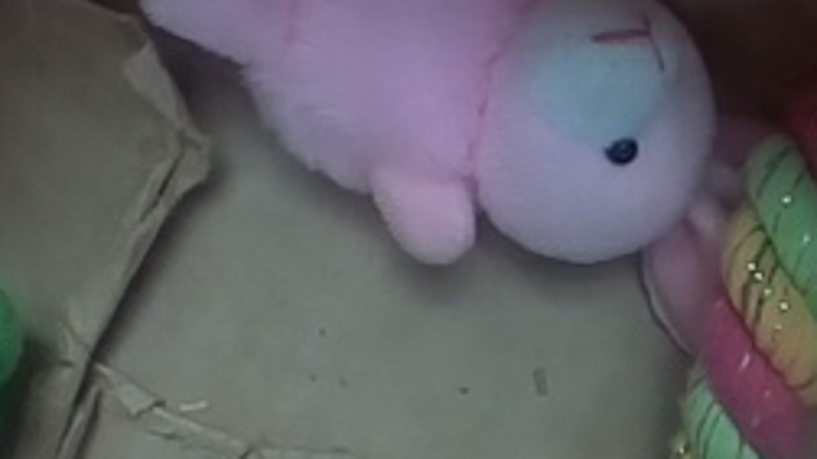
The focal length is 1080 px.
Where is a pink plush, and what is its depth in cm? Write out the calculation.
Pixel: (401, 21)
Edges: (205, 47), (705, 75)
Apparent size = √((705 − 205)² + (75 − 47)²) = 501 px
Actual size ≈ 6.6 cm
Distance = focal length × actual size / apparent size = 1080 × 6.6 / 501 = 14.2 cm
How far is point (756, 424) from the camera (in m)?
0.140
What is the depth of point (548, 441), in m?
0.174
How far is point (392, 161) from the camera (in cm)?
14.6
